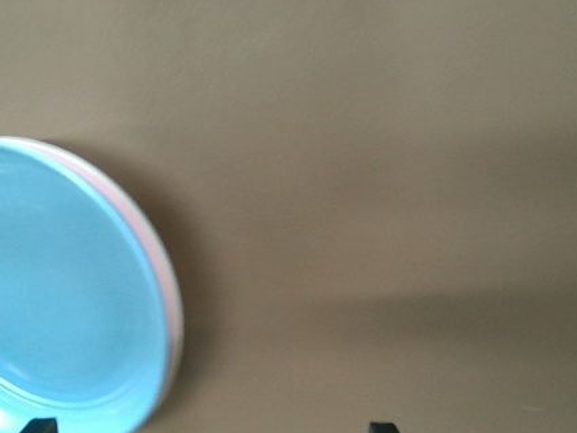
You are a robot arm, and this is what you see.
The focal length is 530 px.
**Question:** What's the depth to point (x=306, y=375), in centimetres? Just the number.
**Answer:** 30.6

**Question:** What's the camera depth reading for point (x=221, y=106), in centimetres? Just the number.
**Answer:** 27.8

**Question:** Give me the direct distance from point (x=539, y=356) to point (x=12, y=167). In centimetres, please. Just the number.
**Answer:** 30.0

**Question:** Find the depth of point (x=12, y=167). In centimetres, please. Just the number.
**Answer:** 28.4

